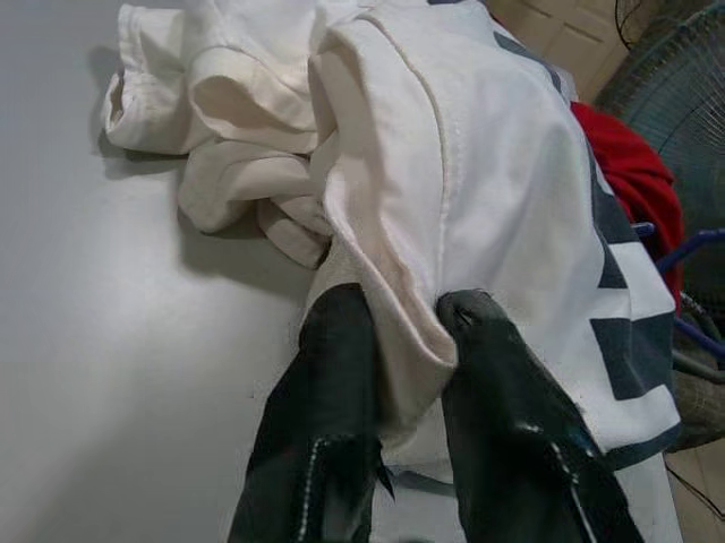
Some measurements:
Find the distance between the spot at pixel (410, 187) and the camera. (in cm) Approximately 8.9 centimetres
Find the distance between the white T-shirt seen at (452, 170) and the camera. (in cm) Approximately 10.0 centimetres
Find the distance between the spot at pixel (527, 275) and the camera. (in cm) Approximately 12.8 centimetres
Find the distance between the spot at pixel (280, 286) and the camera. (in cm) Approximately 19.2 centimetres
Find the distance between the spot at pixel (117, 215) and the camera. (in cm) Approximately 18.8 centimetres
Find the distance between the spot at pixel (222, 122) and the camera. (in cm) Approximately 19.1 centimetres
